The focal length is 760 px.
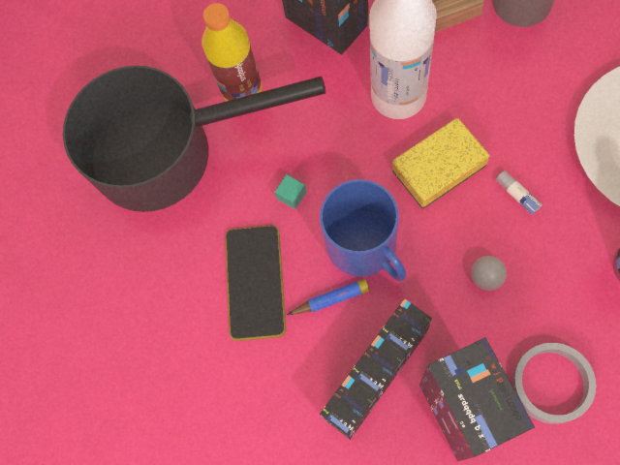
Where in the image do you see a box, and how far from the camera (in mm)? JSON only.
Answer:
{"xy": [474, 400], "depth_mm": 743}

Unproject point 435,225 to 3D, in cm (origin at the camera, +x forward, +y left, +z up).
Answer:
(97.8, -16.2, 0.9)

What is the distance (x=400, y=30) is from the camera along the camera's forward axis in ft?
2.757

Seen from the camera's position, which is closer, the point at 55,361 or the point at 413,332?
the point at 413,332

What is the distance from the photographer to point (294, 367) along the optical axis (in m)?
0.937

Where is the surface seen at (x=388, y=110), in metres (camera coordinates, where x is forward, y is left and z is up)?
(1.013, -0.105, 0.162)

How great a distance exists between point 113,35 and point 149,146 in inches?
7.68

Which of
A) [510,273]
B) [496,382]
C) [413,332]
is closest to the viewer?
[496,382]

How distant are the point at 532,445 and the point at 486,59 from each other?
1.684ft

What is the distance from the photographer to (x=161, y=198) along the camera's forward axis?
0.984 metres

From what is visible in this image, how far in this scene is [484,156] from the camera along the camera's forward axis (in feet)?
3.169

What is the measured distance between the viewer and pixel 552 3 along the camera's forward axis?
1.035 metres

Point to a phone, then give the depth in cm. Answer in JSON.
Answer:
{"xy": [255, 283], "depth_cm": 96.6}

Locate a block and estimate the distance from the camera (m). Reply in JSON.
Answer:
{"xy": [291, 191], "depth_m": 0.979}

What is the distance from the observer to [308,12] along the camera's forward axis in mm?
1028

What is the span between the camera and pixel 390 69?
91.0 cm

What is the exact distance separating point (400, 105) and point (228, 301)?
1.113ft

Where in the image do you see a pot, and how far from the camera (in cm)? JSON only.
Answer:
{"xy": [151, 133], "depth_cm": 105.1}

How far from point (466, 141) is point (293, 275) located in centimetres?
28.1

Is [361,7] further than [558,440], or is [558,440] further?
[361,7]

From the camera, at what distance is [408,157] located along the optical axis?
0.974m
